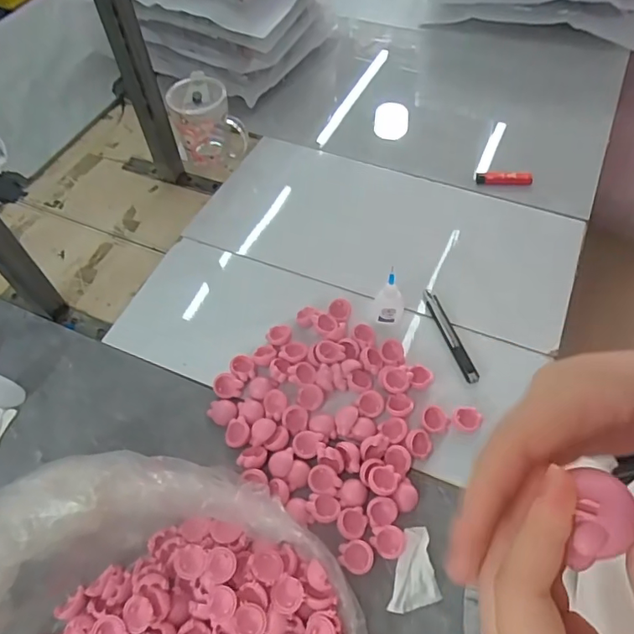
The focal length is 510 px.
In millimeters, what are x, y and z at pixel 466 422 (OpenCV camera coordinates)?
(159, 112, 545)

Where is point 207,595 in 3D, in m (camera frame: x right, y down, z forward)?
(-0.099, 0.250, 0.455)

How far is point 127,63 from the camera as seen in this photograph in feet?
2.075

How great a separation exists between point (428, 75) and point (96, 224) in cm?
72.9

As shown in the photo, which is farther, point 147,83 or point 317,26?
point 317,26

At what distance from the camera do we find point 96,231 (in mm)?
742

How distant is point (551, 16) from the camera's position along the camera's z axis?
94.5 centimetres

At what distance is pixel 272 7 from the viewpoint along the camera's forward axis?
2.598ft

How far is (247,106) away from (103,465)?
2.064 ft

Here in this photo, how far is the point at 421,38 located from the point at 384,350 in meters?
0.735

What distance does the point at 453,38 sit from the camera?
1.004 m

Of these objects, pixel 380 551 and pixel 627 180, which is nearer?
pixel 380 551

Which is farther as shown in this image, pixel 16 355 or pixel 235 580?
pixel 16 355

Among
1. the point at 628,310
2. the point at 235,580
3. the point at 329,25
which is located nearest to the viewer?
the point at 235,580

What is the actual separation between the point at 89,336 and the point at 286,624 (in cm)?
41.3

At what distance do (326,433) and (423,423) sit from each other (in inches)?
4.10

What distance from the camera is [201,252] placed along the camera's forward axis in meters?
0.707

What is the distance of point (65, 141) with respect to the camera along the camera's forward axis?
842 millimetres

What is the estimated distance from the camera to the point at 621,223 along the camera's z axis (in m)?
1.593

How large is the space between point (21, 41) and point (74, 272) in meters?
0.493

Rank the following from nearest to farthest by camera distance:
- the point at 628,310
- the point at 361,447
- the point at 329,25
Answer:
the point at 361,447
the point at 329,25
the point at 628,310

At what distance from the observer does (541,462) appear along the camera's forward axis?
18.3cm

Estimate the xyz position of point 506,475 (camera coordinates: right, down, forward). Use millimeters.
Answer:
(68, 57, 185)
